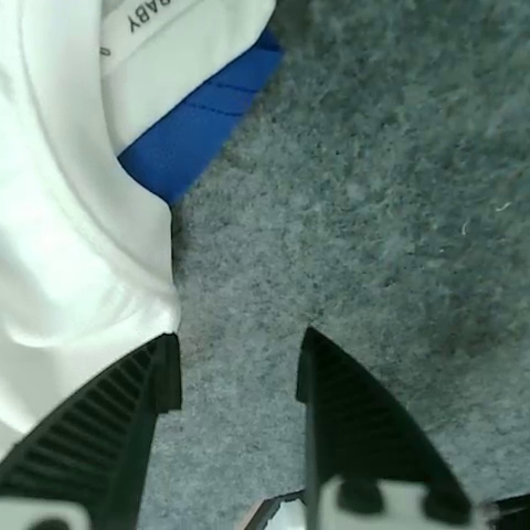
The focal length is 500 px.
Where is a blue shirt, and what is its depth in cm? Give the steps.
Location: (202, 126)
Endpoints: (140, 184), (276, 66)
Apparent span = √((276 - 140)² + (184 - 66)²) = 180 px
Real span ≈ 4.7 cm
Depth = focal length × real span / apparent span = 500 × 4.7 / 180 = 13.1 cm
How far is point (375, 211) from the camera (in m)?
0.167
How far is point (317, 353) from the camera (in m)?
0.120
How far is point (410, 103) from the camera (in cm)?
14.8
